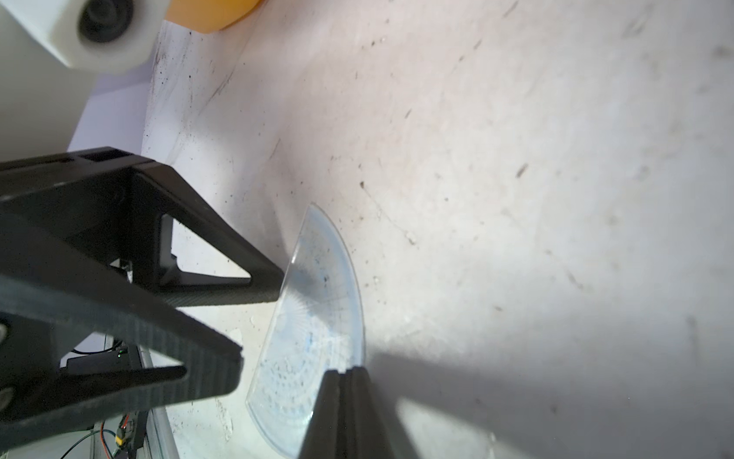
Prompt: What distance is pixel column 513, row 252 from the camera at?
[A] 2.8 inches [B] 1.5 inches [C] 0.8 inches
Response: [A]

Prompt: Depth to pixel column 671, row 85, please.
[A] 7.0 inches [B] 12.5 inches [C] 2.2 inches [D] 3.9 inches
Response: [C]

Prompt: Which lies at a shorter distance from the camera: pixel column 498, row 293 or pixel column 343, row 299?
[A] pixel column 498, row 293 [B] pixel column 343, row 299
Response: [A]

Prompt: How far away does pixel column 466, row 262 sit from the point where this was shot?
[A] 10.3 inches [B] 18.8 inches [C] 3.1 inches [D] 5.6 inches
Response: [C]

